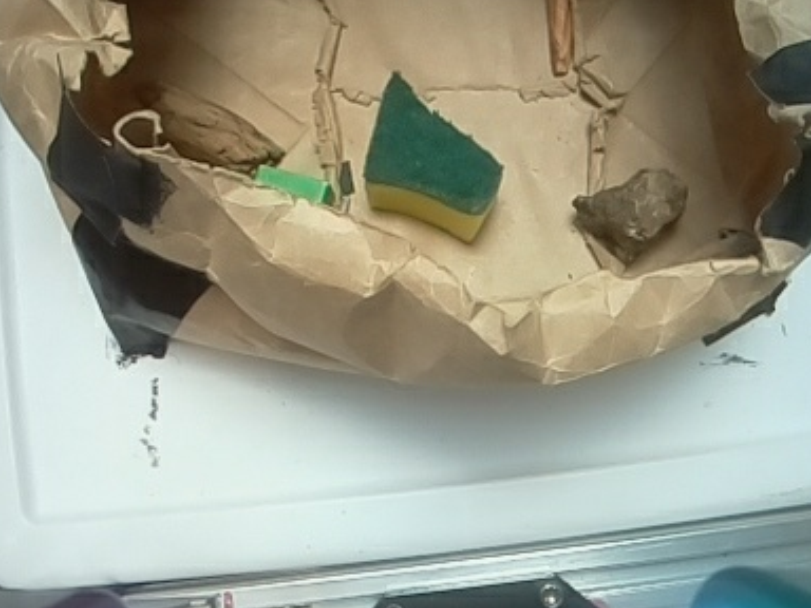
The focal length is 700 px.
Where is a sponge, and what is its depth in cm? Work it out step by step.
Position in the image: (425, 172)
Opposite edges: (372, 136), (499, 182)
Size in the image = √((499 - 372)² + (182 - 136)²) = 135 px
Actual size ≈ 5.0 cm
Depth = focal length × actual size / size in the image = 700 × 5.0 / 135 = 25.9 cm
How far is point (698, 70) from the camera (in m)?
0.280
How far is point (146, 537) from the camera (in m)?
0.275
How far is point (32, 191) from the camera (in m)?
0.286
